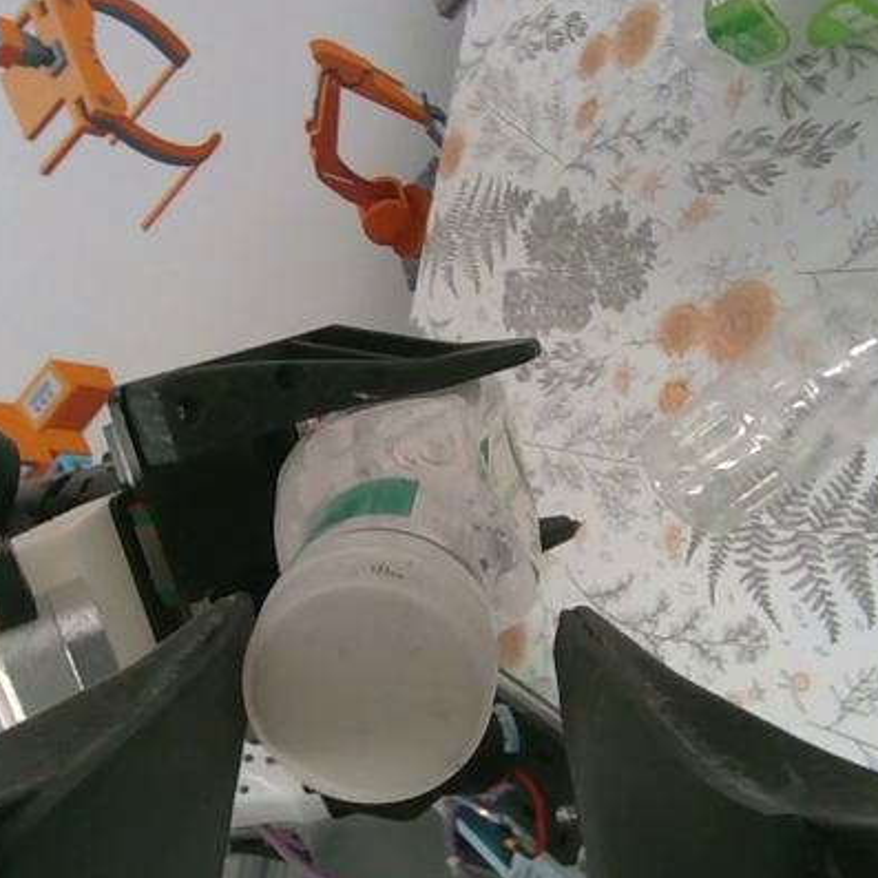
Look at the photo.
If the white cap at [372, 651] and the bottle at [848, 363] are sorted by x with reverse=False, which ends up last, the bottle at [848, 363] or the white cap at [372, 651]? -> the bottle
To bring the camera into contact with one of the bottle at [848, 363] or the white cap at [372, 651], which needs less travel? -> the white cap
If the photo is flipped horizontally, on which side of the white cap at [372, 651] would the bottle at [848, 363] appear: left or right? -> left
